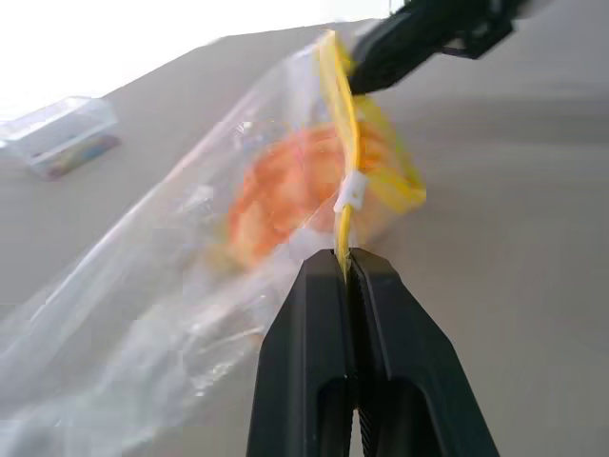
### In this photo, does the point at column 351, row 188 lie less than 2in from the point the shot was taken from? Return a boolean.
false

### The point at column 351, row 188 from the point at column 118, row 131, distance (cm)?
around 45.0cm

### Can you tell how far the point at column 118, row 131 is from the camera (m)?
around 0.465m

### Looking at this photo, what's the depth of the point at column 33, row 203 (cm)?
around 36.4cm

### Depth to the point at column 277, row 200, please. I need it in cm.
around 16.8cm

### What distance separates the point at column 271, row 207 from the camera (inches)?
around 6.7in

